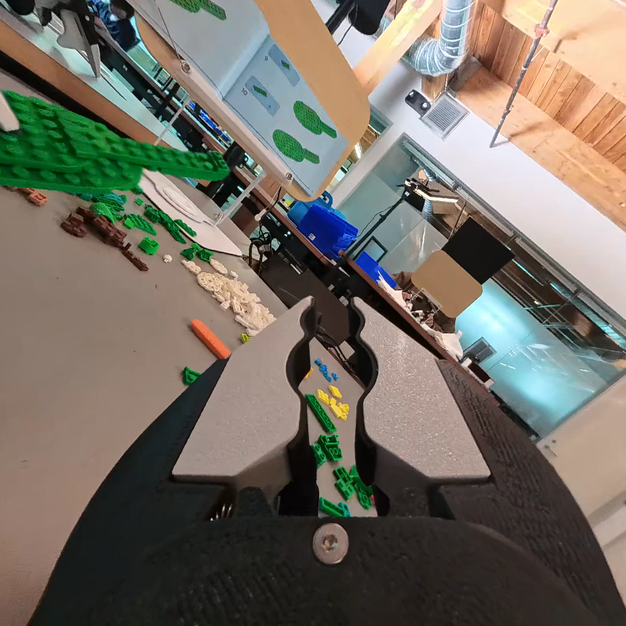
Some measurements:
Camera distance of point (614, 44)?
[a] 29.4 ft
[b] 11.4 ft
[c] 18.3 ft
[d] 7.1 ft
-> [d] 7.1 ft
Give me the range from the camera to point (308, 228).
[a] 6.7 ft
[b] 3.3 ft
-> [a] 6.7 ft
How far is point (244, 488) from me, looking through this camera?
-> 0.2 ft.
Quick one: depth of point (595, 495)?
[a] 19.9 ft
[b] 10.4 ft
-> [b] 10.4 ft
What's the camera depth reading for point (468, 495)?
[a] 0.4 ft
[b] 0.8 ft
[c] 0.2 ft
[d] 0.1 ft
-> [c] 0.2 ft
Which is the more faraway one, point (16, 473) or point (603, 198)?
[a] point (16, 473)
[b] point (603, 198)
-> [b] point (603, 198)
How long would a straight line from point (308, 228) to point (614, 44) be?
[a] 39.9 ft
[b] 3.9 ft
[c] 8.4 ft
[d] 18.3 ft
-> [c] 8.4 ft
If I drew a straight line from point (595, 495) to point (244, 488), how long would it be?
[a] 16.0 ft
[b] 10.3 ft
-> [a] 16.0 ft
